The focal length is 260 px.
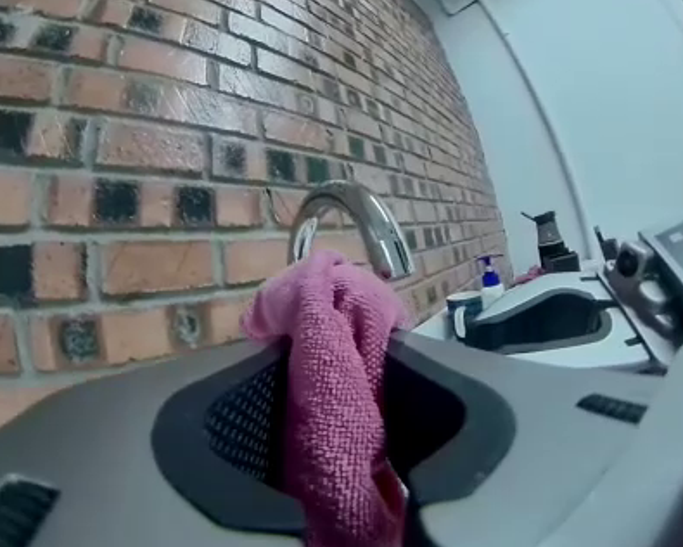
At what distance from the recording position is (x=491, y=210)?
1148 mm

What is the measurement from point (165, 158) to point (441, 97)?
1.106 m

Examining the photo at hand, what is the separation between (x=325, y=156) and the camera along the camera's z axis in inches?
15.27

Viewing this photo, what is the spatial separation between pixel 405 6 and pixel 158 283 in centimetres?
159.1

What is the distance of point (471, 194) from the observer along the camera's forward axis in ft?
3.029

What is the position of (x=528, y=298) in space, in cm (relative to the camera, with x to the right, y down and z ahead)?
(13.6, 2.4, 17.4)

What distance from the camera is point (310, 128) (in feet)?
1.203

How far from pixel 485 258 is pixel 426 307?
16.9 cm

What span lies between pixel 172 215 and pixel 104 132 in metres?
0.111

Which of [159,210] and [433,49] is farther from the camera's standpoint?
[433,49]

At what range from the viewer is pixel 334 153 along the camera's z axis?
403 mm

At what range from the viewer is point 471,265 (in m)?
0.814

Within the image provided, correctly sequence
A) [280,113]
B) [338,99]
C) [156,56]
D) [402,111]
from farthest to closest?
[402,111]
[338,99]
[280,113]
[156,56]

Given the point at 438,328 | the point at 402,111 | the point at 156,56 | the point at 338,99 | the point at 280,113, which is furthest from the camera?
the point at 402,111

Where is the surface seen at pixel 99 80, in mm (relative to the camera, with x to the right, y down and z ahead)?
(-254, -182, 155)

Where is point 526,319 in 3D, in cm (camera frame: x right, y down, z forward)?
(13.6, 4.0, 17.8)

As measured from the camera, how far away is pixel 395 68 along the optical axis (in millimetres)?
620

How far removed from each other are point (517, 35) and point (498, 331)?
1747 millimetres

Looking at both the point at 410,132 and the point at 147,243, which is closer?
the point at 147,243

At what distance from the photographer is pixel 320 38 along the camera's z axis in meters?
0.396

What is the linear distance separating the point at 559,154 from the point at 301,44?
1.332 meters

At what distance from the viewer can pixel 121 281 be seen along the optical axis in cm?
19.7

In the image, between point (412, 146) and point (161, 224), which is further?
point (412, 146)
